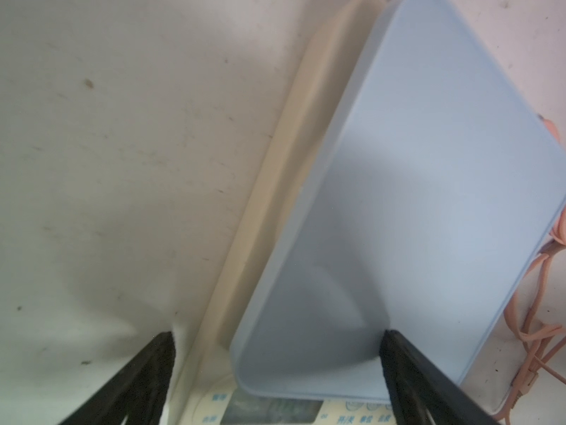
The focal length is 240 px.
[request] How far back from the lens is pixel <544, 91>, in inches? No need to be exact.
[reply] Roughly 5 in.
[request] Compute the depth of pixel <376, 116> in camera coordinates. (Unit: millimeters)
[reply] About 69 mm from the camera.
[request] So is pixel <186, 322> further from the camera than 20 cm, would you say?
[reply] No.
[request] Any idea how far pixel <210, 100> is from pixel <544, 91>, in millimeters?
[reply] That's roughly 187 mm.
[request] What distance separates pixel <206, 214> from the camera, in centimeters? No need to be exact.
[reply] I'd estimate 9 cm.
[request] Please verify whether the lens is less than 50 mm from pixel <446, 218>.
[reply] No.
